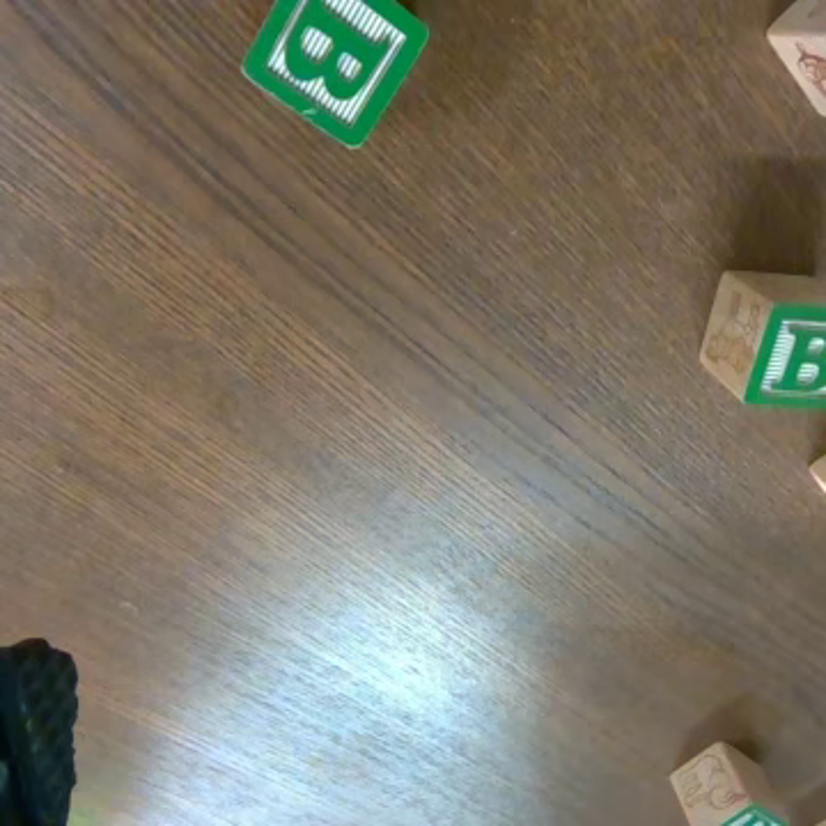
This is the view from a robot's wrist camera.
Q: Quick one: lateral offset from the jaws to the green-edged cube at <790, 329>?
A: That's 9.3 cm right.
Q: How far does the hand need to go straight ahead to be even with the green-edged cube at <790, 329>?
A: 11.6 cm.
